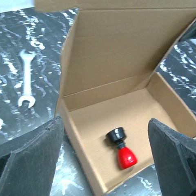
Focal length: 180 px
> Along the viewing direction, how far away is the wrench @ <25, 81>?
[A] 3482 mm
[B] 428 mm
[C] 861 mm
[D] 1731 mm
B
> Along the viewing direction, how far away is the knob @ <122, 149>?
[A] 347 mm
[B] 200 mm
A
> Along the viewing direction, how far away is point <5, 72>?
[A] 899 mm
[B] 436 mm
B
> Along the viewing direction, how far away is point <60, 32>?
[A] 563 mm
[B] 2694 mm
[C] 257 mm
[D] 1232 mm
A
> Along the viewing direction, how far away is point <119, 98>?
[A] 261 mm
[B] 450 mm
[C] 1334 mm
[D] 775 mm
B
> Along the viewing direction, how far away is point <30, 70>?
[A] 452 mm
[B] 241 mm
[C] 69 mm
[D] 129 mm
A
